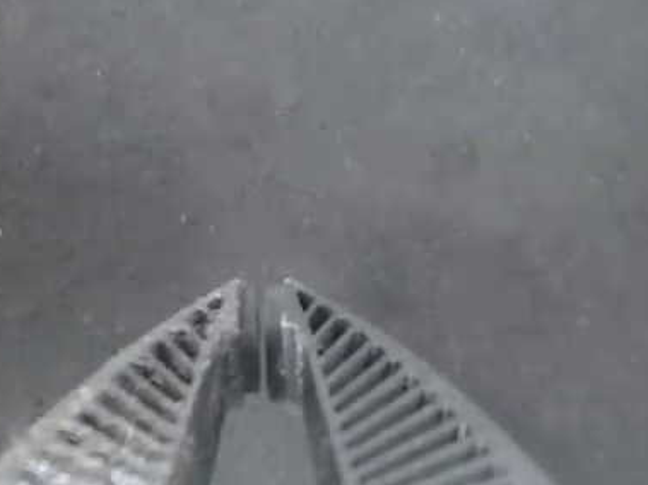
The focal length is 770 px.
<question>I'd like the distance from the camera to the spot at pixel <250, 231>.</question>
<answer>Measured from the camera, the spot at pixel <250, 231> is 17.3 centimetres away.</answer>
<question>When you look at this photo, can you tell me which of the two, the spot at pixel <185, 403> or the spot at pixel <236, 296>, is positioned farther away from the camera that took it?</question>
<answer>Of the spot at pixel <185, 403> and the spot at pixel <236, 296>, the one sitting further away is the spot at pixel <236, 296>.</answer>
<question>Checking: how far is the spot at pixel <288, 379> from my camera right now?</question>
<answer>The spot at pixel <288, 379> has a depth from the camera of 12.3 centimetres.</answer>
<question>More than 40 centimetres between the camera and the spot at pixel <530, 46>? Reply YES or NO.</question>
<answer>NO</answer>
<question>Along the viewing direction, how far away is the spot at pixel <236, 96>?</question>
<answer>The z-distance from the camera to the spot at pixel <236, 96> is 18.4 centimetres.</answer>
<question>Tell me the distance from the viewpoint to the spot at pixel <515, 120>.</question>
<answer>From the lens, the spot at pixel <515, 120> is about 17.9 centimetres away.</answer>
